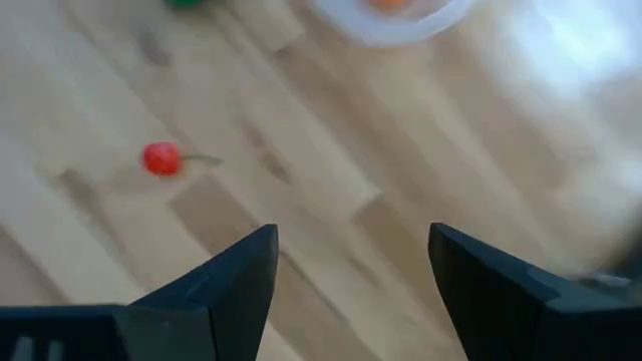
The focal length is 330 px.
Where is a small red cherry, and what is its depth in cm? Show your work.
Location: (162, 153)
Edge pixels: (142, 159), (182, 159)
Size in pixels = 182 - 142 = 40 px
Physical size ~ 2.9 cm
Distance = focal length * physical size / size in pixels = 330 * 2.9 / 40 = 23.9 cm
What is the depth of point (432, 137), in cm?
29.3
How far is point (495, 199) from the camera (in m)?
0.30
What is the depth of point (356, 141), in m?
0.28
